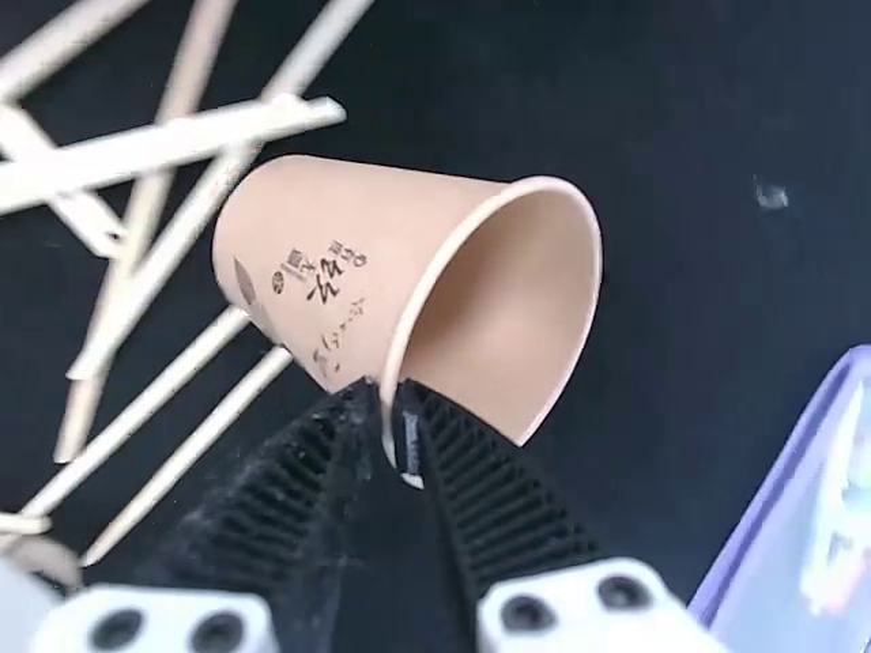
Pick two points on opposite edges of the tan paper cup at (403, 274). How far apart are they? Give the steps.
Physical size ~ 12.8 cm
Edges: (217, 223), (589, 325)
Size in pixels = sqrt((589 - 217)**2 + (325 - 223)**2) = 386 px
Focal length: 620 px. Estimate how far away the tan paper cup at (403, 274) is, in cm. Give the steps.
Distance = focal length * physical size / size in pixels = 620 * 12.8 / 386 = 20.6 cm
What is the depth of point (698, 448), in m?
0.33
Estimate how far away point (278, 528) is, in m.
0.09
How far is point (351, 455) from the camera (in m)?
0.11
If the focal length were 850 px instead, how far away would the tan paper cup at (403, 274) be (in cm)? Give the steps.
Distance = focal length * physical size / size in pixels = 850 * 12.8 / 386 = 28.2 cm
